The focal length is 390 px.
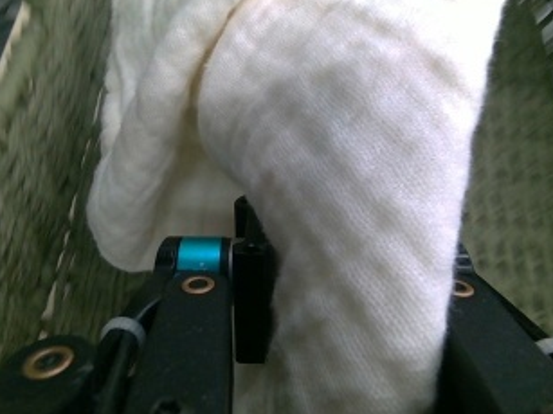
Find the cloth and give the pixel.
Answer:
(352, 152)

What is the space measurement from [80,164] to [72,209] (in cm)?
2.1

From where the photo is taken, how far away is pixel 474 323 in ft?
0.21

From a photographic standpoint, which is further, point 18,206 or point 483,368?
point 18,206

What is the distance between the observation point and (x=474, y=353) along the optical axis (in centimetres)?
5.8

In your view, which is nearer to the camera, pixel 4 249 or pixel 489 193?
pixel 4 249

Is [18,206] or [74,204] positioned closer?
[18,206]

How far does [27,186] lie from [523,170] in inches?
8.82

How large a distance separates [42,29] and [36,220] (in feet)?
0.20

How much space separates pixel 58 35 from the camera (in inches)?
5.09

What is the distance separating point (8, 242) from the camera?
0.376 feet

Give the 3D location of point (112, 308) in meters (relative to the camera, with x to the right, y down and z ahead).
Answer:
(-0.065, 0.040, 0.152)

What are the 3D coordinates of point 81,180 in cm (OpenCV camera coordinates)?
(-8.5, -1.1, 16.7)

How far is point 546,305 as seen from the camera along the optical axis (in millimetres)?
178

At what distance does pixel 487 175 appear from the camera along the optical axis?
0.20 meters

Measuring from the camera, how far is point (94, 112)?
184 millimetres

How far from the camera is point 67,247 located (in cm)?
15.6

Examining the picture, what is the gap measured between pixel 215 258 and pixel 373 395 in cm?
4.0
